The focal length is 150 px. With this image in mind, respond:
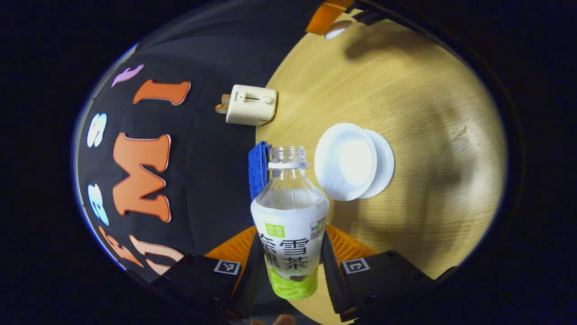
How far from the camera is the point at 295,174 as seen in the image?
10.2 centimetres

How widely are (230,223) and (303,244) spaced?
51.5 cm

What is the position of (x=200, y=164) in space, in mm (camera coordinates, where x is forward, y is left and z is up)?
(472, 335, 0)

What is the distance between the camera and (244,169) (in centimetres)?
58.0

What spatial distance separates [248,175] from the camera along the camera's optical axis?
585 millimetres

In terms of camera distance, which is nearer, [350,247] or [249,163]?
[350,247]

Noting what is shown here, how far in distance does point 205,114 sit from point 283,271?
2.078ft

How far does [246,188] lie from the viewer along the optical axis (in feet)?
1.868

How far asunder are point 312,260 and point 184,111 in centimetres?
66.4

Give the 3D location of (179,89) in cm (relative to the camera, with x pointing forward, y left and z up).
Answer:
(41.8, 49.7, 38.9)

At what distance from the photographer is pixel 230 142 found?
0.554 m

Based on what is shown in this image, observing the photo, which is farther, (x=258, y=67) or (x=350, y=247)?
(x=258, y=67)

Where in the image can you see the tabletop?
(428, 113)

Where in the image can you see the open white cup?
(346, 161)

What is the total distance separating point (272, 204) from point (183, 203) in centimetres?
50.8

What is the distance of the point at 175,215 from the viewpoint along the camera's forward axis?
375mm

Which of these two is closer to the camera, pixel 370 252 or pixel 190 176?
pixel 370 252

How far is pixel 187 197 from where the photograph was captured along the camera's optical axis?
421 mm

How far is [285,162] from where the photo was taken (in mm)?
101

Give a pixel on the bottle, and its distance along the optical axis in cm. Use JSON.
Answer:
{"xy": [291, 225], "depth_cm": 8.6}
